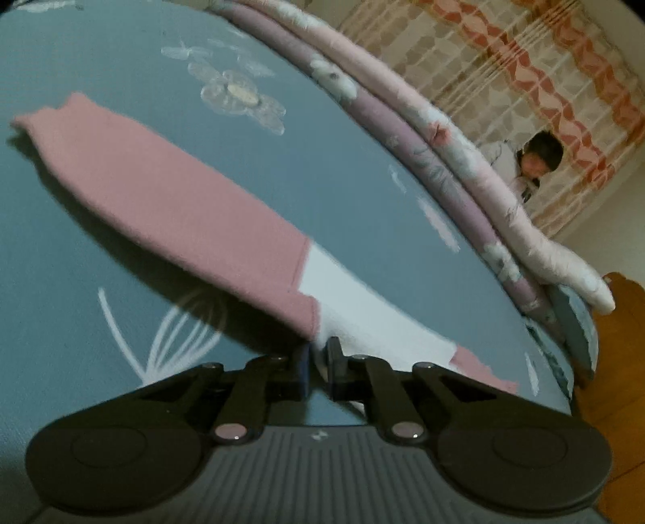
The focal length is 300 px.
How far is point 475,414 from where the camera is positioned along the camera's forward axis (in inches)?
2.44

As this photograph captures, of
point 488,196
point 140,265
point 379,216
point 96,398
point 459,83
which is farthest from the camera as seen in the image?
point 459,83

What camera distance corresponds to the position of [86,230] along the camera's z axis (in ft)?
0.375

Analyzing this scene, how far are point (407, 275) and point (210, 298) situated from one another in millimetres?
242

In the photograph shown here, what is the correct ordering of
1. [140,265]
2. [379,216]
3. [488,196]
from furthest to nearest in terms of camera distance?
[488,196]
[379,216]
[140,265]

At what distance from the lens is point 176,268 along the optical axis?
0.455 ft

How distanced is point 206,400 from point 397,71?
8.039 ft

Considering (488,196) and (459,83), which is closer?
(488,196)

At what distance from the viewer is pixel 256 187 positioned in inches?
9.34

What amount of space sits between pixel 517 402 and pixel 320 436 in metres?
0.053

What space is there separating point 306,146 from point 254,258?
260mm

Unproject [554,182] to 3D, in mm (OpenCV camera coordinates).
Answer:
(1790, -676, 1692)

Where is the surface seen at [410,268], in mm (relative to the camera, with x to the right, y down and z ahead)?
(107, -3, 346)

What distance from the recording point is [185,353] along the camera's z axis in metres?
0.121

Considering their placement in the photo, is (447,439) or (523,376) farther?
(523,376)

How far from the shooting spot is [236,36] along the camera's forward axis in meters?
0.611

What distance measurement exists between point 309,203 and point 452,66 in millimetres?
2233

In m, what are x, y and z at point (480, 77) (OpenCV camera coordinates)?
(1.171, -1.408, 1.614)

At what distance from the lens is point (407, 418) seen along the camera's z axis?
0.214 feet

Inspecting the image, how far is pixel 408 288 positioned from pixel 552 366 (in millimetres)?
890

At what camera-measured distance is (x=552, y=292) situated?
2.541 feet

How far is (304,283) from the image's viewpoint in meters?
0.193

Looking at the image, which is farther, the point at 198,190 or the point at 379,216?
the point at 379,216
